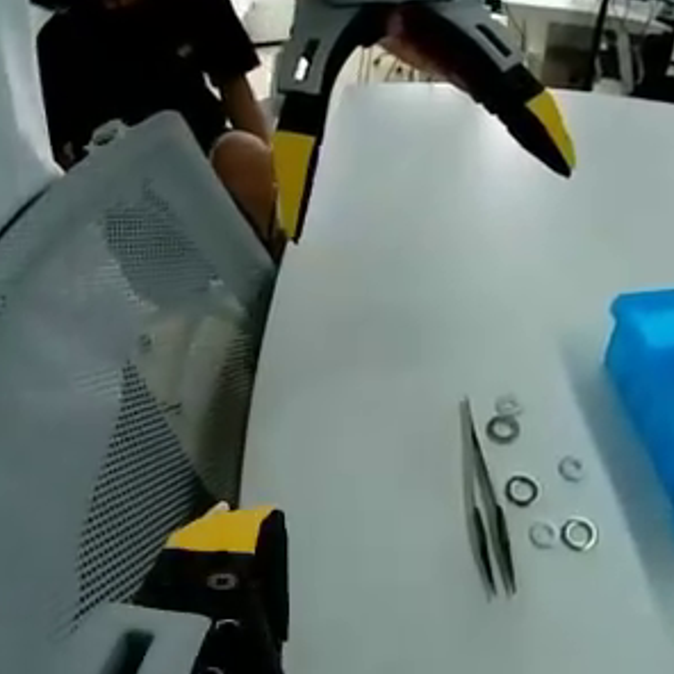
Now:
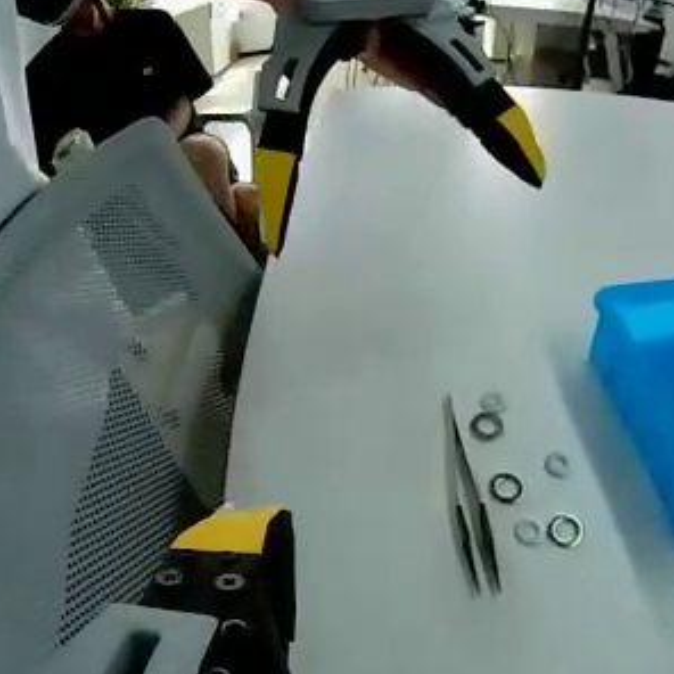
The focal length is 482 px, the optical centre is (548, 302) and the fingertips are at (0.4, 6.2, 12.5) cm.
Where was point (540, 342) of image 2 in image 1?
[555, 346]
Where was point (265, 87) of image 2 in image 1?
[284, 68]
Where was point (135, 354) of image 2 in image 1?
[143, 346]
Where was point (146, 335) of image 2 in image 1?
[154, 327]
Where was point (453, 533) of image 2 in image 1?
[470, 536]
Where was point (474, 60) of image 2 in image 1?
[501, 45]
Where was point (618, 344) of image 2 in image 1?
[633, 350]
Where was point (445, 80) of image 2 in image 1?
[470, 66]
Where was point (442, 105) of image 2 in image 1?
[467, 91]
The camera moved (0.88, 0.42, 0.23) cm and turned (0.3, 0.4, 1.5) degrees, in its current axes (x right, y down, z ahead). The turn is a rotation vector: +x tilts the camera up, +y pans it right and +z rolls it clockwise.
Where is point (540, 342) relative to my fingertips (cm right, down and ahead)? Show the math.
Same point in image 1: (555, 346)
Lens distortion: small
With the camera's turn undone = (555, 346) rotated by (-0.3, -0.4, -1.5) degrees = (553, 348)
Disparity in x = 553 - 540 = 13 px
Pixels from centre = 553 - 548 = 5 px
Depth = (focal length · move right - pixels from centre · move ahead) / disparity = (482 · 0.88 - 5 · 0.23) / 13 = (424.16 - 1.15) / 13 = 423.01 / 13 = 32.5 cm
Right of the camera = (x - centre x) · depth / focal length = (540 - 548) · 32.5 / 482 = -0.5 cm
Down from the camera = (y - centre y) · depth / focal length = (342 - 302) · 32.5 / 482 = 2.7 cm
From the fingertips = (right, down, depth) - fingertips = (-0.5, 2.7, 32.5) - (0.4, 6.2, 12.5) = (-0.9, -3.5, 20.0) cm
Between the fingers? no
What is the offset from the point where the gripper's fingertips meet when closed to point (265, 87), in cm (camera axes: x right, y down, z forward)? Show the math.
Same point in image 1: (284, 68)
Lens distortion: too large to triangulate
Depth ≈ 19.4 cm
Right of the camera ≈ -14.2 cm
Down from the camera ≈ -10.8 cm
From the fingertips = (right, down, depth) - fingertips = (-14.2, -10.8, 19.4) - (0.4, 6.2, 12.5) = (-14.6, -17.0, 6.9) cm
Between the fingers? no
